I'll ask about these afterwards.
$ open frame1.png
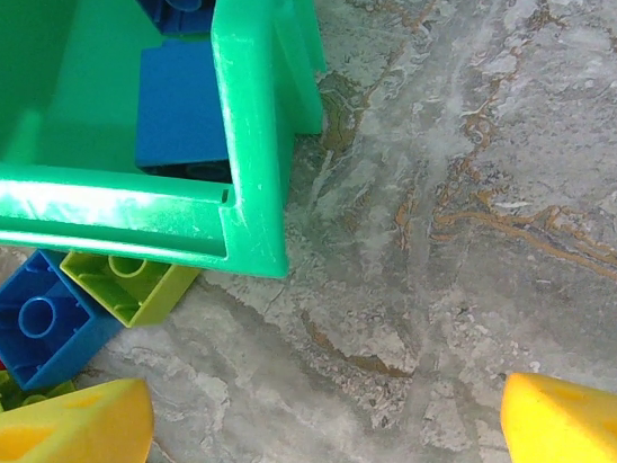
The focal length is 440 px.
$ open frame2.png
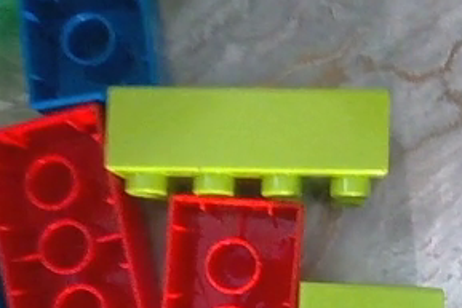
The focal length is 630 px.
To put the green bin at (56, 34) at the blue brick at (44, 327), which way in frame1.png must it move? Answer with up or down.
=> down
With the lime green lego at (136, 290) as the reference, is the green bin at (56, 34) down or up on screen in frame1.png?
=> up
